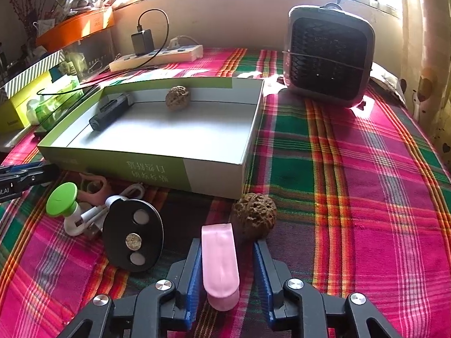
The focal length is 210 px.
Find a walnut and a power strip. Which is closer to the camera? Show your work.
Walnut: at (253, 214), depth ≈ 11.9 cm
Power strip: at (185, 53), depth ≈ 38.0 cm
Compare the depths: 11.9 < 38.0
Answer: walnut
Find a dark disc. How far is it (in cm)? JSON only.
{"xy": [132, 227], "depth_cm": 11.8}
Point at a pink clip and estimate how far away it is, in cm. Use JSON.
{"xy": [221, 275], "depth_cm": 9.6}
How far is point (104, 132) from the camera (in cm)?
22.5
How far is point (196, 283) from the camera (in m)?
0.087
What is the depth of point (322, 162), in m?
0.173
